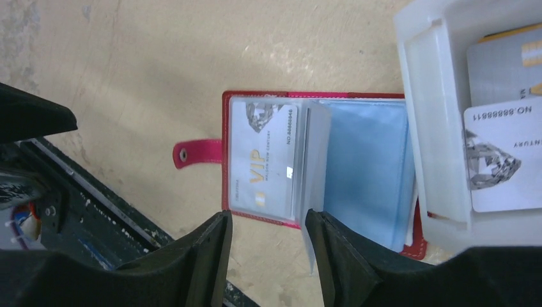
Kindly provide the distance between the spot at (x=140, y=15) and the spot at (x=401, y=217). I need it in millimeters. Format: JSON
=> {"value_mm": 283}
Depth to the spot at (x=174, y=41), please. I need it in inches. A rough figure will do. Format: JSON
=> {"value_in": 10}
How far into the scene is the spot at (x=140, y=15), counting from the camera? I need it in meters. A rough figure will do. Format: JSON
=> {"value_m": 0.26}
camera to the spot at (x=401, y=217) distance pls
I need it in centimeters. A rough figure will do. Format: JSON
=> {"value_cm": 17}
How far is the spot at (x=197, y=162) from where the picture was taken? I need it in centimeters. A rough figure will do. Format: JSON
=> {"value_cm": 25}
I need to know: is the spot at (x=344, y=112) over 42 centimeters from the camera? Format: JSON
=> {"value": false}
